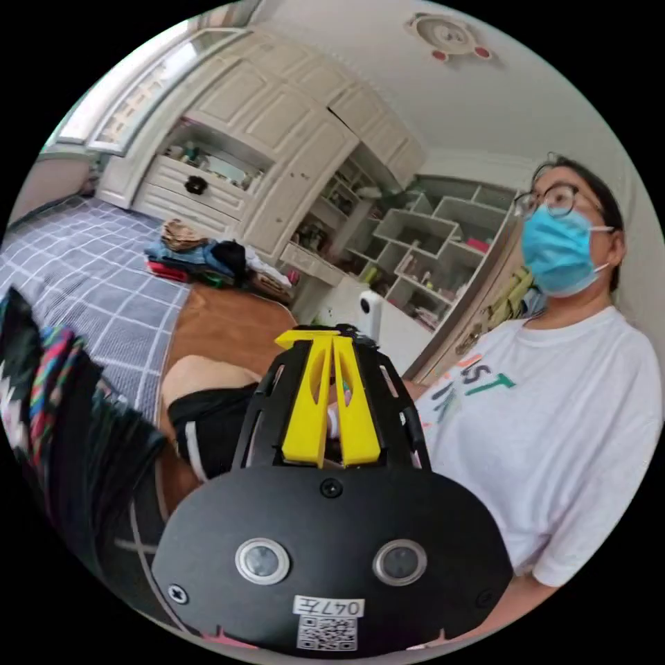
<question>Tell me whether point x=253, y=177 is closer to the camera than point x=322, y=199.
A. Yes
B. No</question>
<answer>A</answer>
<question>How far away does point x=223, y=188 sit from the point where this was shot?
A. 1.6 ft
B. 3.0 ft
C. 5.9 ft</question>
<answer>C</answer>
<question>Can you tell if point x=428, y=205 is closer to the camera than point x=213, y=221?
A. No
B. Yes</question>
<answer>A</answer>
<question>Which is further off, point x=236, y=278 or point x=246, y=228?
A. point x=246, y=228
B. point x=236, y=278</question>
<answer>A</answer>
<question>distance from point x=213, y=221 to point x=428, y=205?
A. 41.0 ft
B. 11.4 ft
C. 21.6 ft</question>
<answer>B</answer>
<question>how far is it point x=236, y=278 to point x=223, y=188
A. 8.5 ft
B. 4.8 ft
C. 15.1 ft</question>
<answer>B</answer>
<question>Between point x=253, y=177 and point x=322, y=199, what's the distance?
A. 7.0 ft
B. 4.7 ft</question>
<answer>B</answer>
